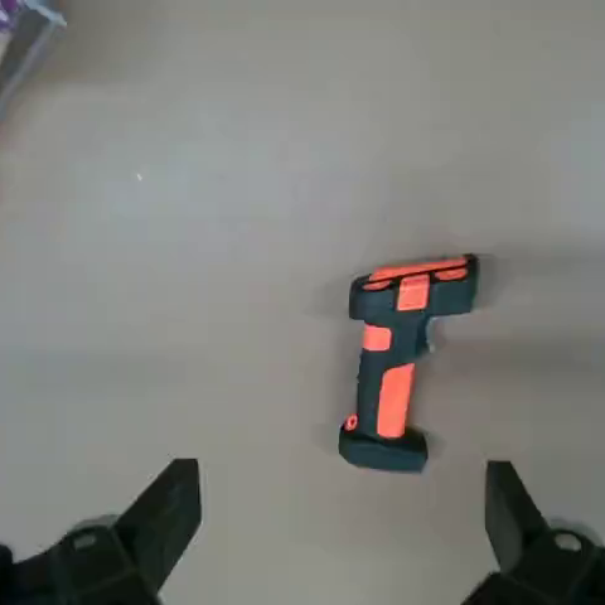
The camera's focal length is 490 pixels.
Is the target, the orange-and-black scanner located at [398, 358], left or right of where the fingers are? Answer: Easy: right.
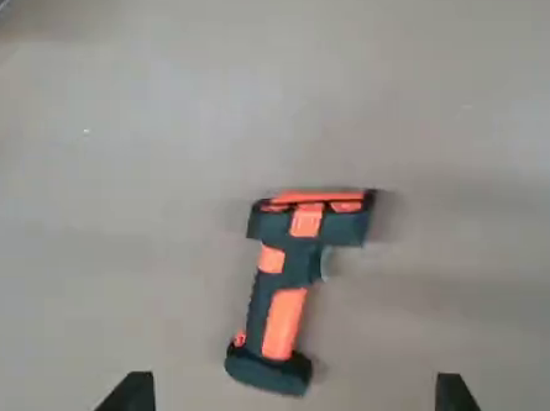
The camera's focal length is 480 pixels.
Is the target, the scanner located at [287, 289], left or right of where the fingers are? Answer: Easy: left.
